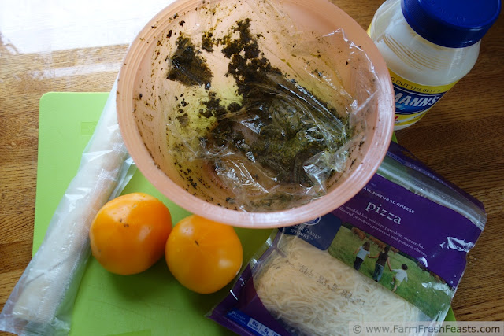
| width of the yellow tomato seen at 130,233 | 7 cm |
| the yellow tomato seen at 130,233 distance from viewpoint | 44 cm |
